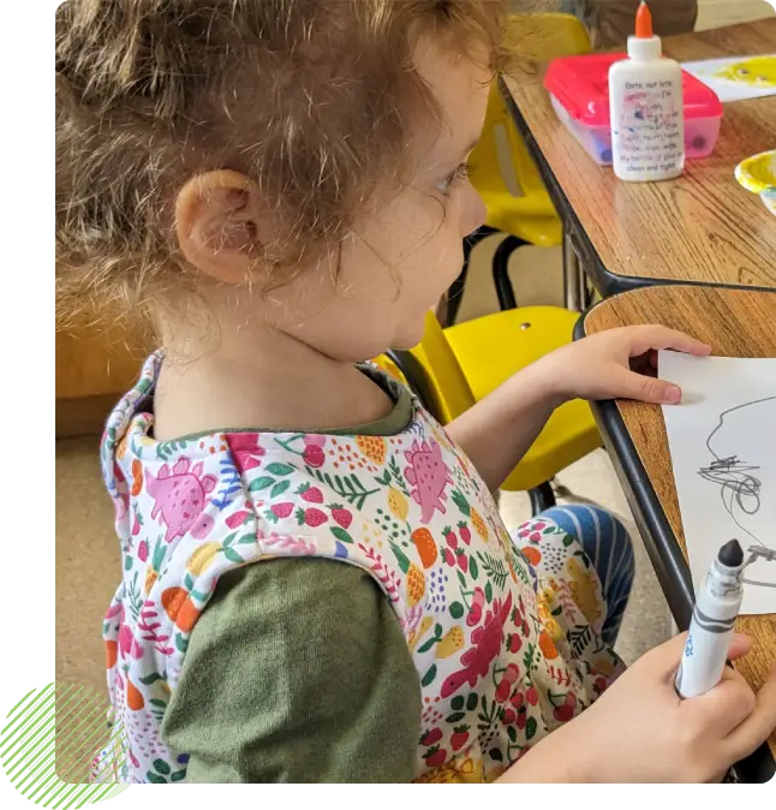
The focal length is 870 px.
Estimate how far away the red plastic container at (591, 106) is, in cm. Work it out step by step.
Edge pixels: (556, 113), (720, 100)
True span ~ 21.8 cm
Apparent span = sqrt((720 - 556)**2 + (113 - 100)**2) = 165 px
Depth = focal length * true span / apparent span = 870 * 21.8 / 165 = 114.9 cm
